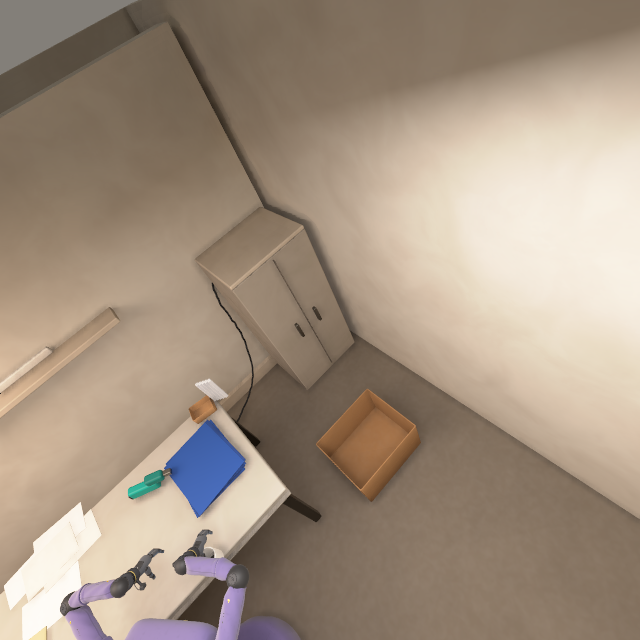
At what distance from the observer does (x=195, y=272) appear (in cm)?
253.8

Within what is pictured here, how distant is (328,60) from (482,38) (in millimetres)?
607

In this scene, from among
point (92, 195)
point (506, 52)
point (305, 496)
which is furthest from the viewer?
point (305, 496)

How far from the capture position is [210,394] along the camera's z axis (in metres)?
2.40

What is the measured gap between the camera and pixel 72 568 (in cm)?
206.1

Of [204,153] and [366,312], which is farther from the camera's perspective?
[366,312]

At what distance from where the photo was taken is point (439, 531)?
2235 mm

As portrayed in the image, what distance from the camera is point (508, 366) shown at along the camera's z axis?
185.9 cm

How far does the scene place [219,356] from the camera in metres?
3.02

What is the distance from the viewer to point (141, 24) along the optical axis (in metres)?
2.16

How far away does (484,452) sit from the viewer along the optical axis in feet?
7.95

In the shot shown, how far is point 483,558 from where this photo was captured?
208.7 centimetres

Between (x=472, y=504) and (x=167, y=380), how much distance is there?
7.655 feet

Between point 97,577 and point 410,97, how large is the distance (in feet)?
9.11

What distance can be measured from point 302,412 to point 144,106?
239.0cm

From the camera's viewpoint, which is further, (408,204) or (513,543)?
(513,543)

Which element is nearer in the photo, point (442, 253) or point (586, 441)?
point (442, 253)

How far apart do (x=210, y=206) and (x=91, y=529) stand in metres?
2.16

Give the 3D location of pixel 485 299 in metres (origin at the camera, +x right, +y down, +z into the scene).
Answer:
(0.749, -0.093, 1.611)

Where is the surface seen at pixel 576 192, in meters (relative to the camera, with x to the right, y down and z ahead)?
(0.715, -0.355, 0.992)

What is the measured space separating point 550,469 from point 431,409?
80.8 centimetres

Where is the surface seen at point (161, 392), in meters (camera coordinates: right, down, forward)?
(-1.246, 0.570, 2.799)

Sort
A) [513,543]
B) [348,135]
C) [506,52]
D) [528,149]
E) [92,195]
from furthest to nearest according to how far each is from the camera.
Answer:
1. [513,543]
2. [92,195]
3. [348,135]
4. [528,149]
5. [506,52]
